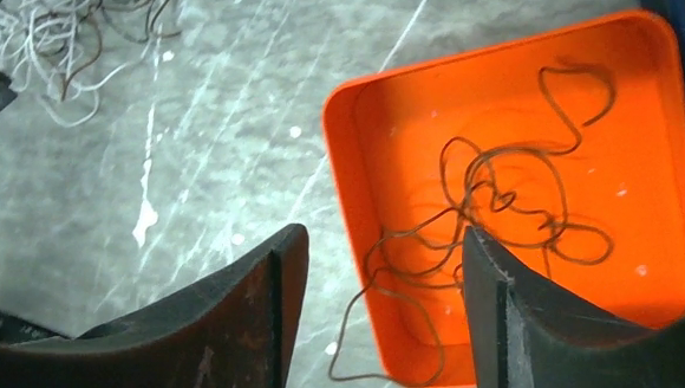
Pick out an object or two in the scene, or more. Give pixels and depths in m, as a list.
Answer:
- orange tray [639, 185]: 0.283 m

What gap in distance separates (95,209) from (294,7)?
235mm

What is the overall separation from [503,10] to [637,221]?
0.492 feet

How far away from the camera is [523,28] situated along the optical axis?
29.1 cm

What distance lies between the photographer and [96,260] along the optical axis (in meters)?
0.448

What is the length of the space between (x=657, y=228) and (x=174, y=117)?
0.336 m

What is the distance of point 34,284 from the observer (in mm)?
479

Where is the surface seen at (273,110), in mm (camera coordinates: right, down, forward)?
(-47, -58, 361)

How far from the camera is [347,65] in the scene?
335 mm

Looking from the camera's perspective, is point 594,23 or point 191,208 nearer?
point 594,23

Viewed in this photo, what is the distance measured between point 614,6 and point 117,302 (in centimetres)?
42.9

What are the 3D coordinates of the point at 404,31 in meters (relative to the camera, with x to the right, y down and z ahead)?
(0.039, -0.103, 0.317)

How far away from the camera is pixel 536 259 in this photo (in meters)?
0.314

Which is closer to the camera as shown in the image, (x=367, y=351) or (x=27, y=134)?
(x=367, y=351)

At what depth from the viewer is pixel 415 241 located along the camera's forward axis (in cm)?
34.0

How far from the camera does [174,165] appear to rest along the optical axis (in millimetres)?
401

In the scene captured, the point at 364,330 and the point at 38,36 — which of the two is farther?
the point at 38,36

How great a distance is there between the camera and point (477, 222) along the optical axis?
1.057ft
